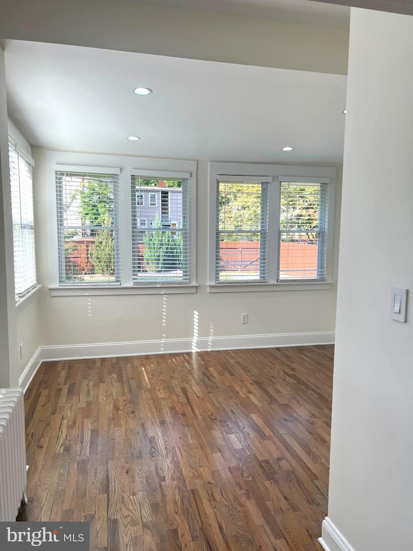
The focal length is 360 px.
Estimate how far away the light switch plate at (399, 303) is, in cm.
123.9
